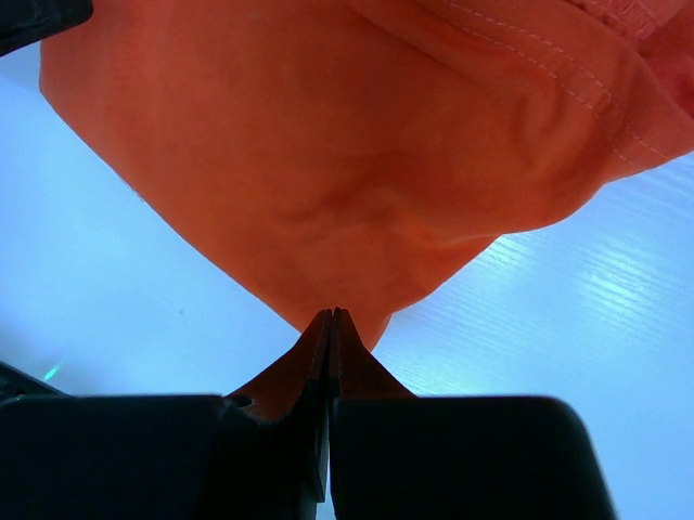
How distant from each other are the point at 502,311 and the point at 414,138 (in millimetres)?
96

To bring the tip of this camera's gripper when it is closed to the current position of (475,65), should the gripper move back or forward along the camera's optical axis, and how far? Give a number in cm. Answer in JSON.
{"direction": "back", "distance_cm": 2.1}

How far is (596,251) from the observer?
0.170 m

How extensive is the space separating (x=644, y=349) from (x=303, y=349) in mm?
163

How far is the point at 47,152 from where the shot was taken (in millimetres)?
241

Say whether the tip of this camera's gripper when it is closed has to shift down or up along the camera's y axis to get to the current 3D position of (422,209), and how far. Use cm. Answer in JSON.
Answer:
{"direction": "up", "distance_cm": 3.9}

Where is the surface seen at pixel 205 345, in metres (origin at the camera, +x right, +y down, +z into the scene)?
(-0.098, 0.056, 0.291)

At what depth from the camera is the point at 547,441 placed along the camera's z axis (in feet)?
0.103

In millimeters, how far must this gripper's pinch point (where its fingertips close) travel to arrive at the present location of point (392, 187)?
53

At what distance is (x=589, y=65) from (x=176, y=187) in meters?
0.158

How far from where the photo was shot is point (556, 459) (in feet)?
0.100

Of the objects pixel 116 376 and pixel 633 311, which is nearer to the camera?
pixel 633 311

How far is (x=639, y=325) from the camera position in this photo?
181 millimetres

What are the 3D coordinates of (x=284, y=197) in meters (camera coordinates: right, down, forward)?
(-0.026, -0.027, 0.175)

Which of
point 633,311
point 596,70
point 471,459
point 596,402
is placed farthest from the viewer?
point 596,402

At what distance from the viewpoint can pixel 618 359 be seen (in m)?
0.192

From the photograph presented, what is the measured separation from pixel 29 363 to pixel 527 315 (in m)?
0.439

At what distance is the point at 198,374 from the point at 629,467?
0.274 meters

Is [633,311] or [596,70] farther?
[633,311]

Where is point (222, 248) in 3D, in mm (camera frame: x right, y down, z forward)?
(-58, -7, 196)

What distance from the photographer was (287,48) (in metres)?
0.143

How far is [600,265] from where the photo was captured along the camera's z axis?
0.566ft

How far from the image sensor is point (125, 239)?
0.852 feet

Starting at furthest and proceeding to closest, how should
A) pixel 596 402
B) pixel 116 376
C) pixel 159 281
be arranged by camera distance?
pixel 116 376
pixel 159 281
pixel 596 402

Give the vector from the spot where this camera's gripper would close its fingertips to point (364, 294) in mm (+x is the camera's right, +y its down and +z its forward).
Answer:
(12, -5, 43)

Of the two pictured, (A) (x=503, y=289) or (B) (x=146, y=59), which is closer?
(B) (x=146, y=59)

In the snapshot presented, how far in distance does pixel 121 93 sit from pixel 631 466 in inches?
11.95
